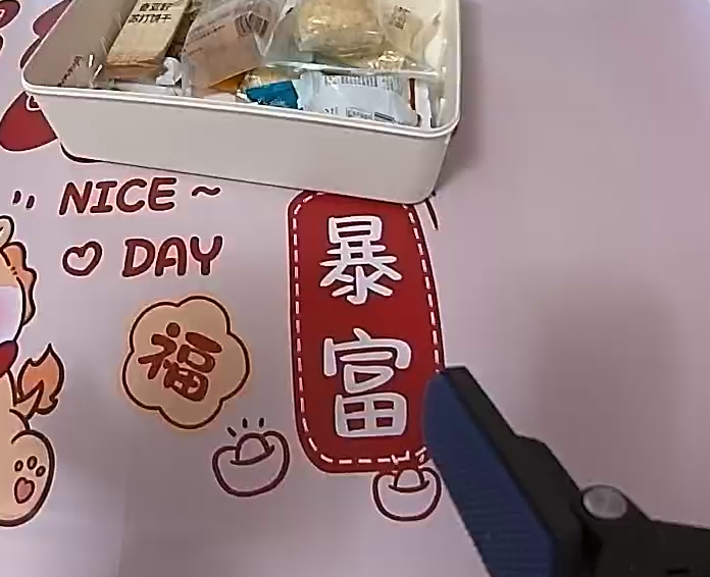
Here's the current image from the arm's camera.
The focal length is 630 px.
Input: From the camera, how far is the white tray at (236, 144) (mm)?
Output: That's 399 millimetres.
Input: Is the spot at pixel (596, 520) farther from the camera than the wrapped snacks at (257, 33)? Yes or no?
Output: No
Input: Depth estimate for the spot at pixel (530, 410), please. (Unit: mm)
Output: I'd estimate 369 millimetres.
